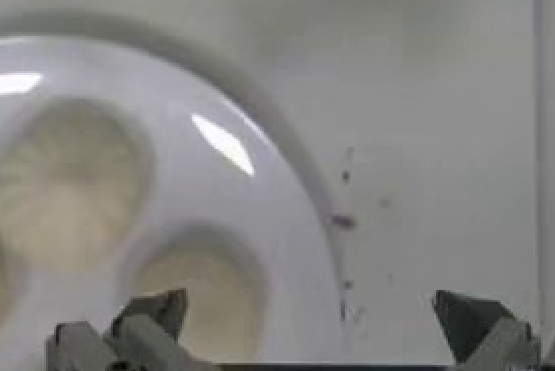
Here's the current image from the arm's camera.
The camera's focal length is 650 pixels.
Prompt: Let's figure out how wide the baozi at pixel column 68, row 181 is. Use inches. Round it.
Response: 3 inches

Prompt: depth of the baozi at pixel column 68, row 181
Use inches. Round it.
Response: 14 inches

